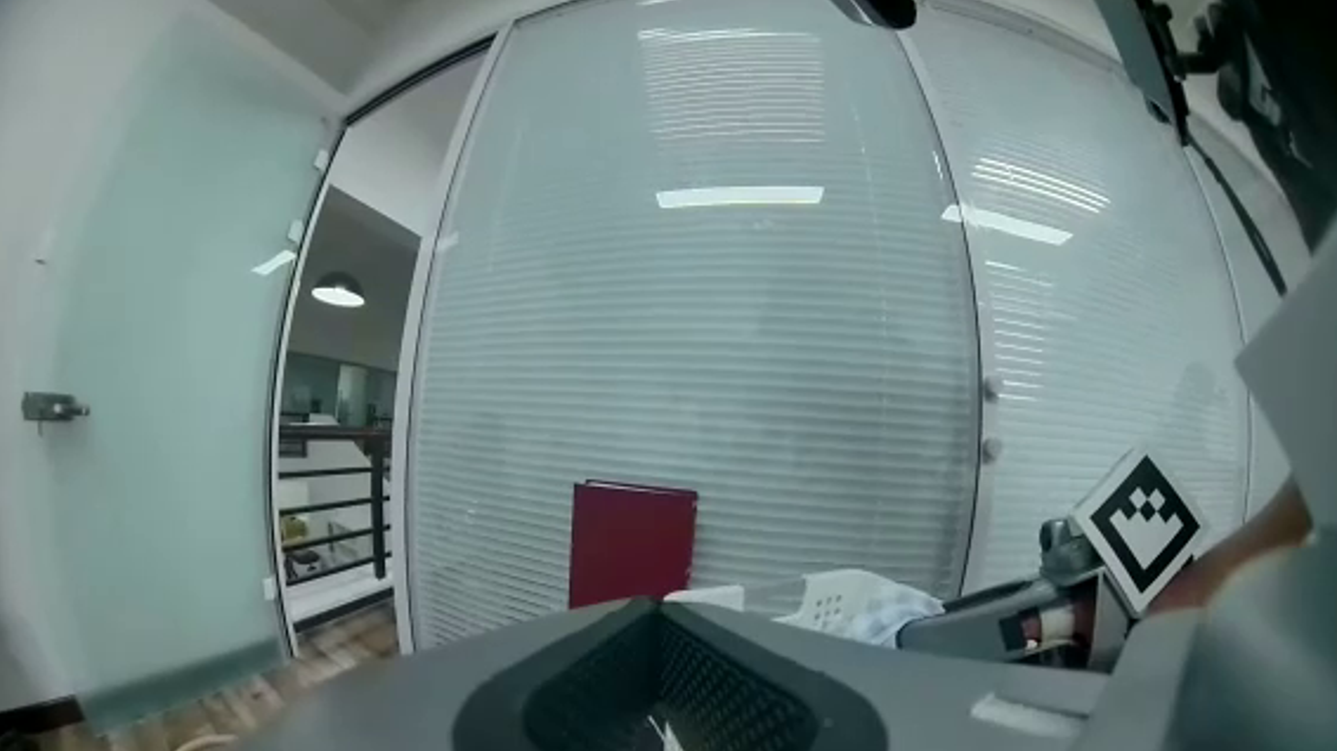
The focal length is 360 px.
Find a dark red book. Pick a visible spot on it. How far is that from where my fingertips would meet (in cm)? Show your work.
Where the fingertips would meet: pixel (677, 593), depth: about 11.0 cm
Dark red book: pixel (631, 532), depth: about 49.4 cm
Ahead = object depth - fingertip depth = 49.4 - 11.0 = 38.4 cm
Right of the fingertips: about -3.8 cm
Down from the fingertips: about 9.4 cm
Total distance = sqrt(ahead^2 + right^2 + down^2) = sqrt(38.4^2 + (-3.8)^2 + 9.4^2) = 39.7 cm
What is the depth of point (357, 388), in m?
2.00
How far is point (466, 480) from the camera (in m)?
0.69
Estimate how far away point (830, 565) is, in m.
0.53
